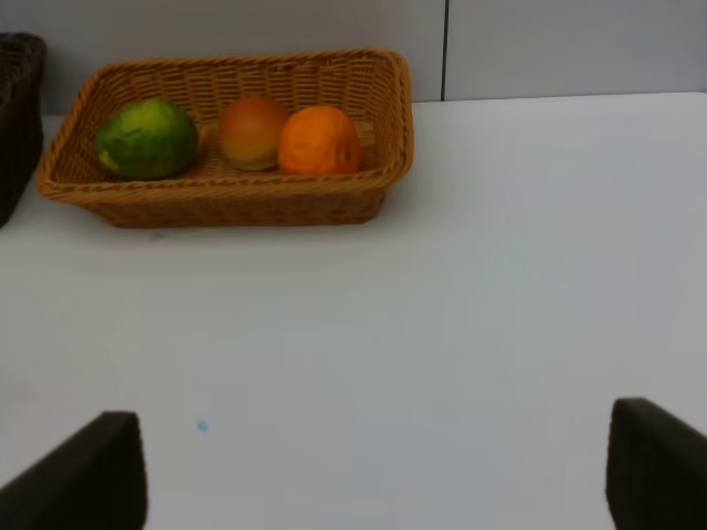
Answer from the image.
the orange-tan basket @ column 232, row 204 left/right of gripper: Left.
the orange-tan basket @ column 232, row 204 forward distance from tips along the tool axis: 16.7 in.
